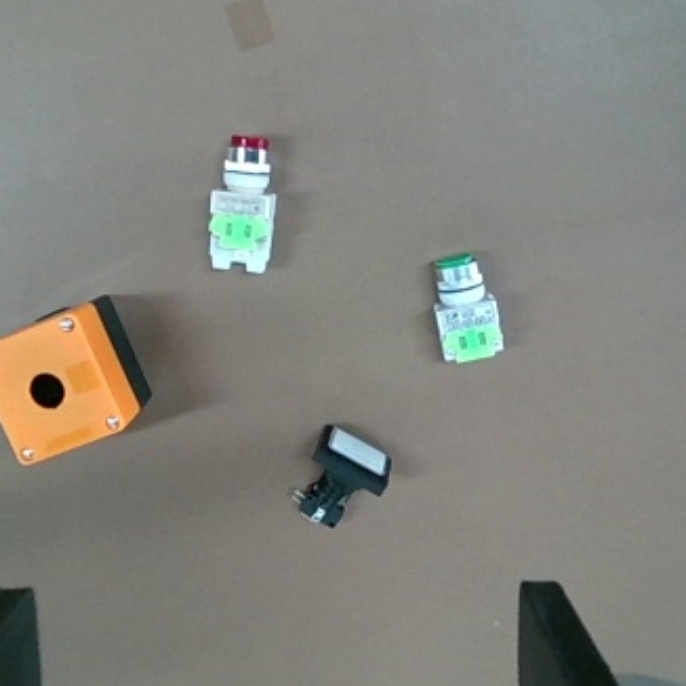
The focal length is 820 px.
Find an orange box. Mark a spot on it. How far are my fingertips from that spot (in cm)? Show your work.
Where the fingertips would meet: pixel (283, 603), depth ≈ 16.4 cm
Orange box: pixel (64, 381), depth ≈ 47.5 cm
Ahead = object depth − fingertip depth = 47.5 − 16.4 = 31.1 cm
Right of the fingertips ≈ -14.7 cm
Down from the fingertips ≈ -1.2 cm
Straight-line distance = √(ahead² + right² + down²) = √(31.1² + (-14.7)² + (-1.2)²) = 34.4 cm
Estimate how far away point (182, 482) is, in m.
0.553
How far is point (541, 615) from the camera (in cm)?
13.5
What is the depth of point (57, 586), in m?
0.571
